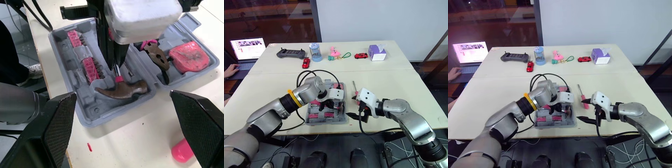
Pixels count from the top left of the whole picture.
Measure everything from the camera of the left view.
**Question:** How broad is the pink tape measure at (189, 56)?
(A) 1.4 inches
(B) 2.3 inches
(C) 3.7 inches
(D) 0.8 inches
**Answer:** B

